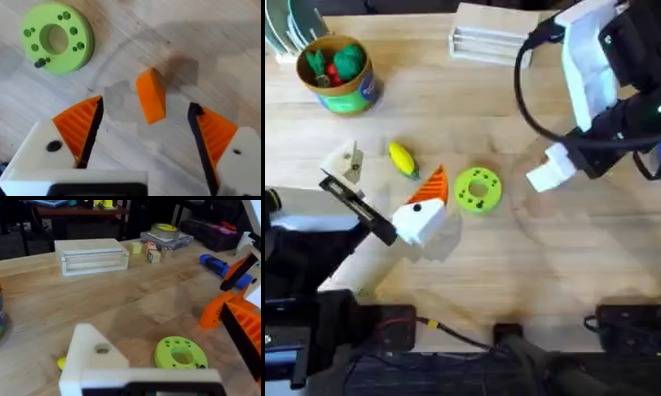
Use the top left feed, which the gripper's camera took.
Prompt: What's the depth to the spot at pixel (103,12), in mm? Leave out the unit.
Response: 253

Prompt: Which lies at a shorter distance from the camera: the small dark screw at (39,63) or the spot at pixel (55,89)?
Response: small dark screw at (39,63)

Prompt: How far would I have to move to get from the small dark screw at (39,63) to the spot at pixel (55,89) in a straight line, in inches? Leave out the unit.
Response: 2.0

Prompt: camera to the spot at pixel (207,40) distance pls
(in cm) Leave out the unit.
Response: 24.3

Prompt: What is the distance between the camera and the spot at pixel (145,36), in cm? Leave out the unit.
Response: 25.4

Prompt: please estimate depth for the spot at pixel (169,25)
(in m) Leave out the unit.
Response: 0.245

